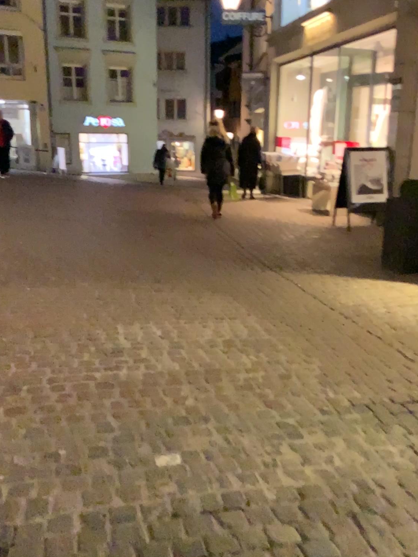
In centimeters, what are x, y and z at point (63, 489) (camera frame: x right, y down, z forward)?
(-52, 76, 214)

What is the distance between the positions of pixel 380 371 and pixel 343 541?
1.61 metres

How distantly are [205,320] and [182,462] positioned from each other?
1.86 metres

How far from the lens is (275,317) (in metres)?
4.27

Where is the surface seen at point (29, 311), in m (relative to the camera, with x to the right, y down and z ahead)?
(-1.24, 0.23, 4.14)

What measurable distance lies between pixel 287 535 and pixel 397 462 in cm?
71

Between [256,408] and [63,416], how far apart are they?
2.93ft

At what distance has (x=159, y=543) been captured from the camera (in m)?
1.86

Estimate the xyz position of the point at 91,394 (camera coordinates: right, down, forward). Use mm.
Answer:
(-578, 570, 2952)

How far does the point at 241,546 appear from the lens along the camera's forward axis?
1855mm

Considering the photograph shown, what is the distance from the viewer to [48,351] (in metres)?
3.48

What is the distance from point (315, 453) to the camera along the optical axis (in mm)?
2439

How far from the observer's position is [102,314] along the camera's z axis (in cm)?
416

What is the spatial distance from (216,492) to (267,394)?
0.94 meters

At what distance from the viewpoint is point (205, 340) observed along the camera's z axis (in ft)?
12.4

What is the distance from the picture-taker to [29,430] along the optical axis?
2.57 meters

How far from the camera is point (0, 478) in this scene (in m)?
2.21
